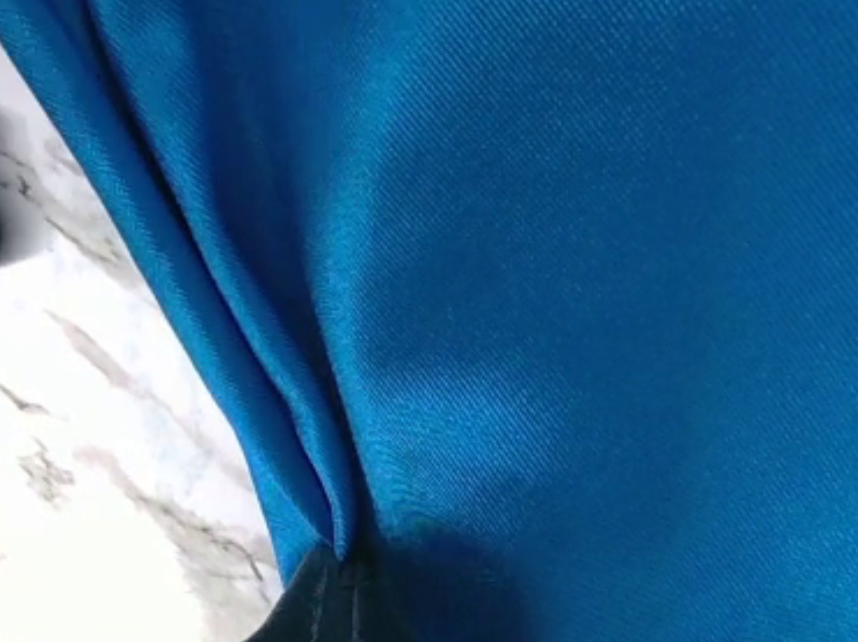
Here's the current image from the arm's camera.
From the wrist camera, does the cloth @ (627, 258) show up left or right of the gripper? right
